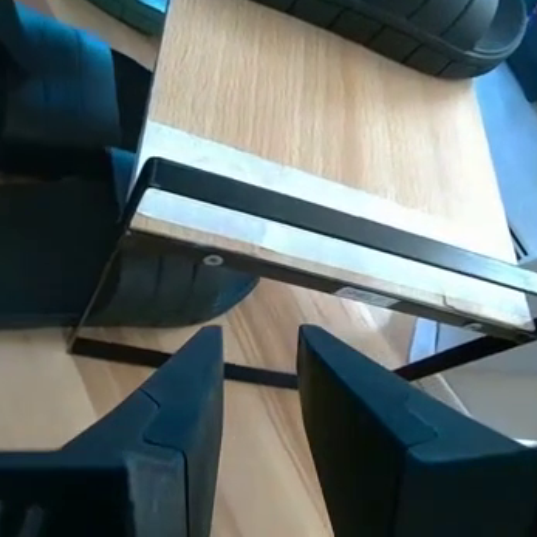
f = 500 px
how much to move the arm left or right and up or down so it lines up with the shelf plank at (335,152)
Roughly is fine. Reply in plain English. Lining up the fingers on the shelf plank at (335,152) means moving them 47 mm right and 18 mm up.
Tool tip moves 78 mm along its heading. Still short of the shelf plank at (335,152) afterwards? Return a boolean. True
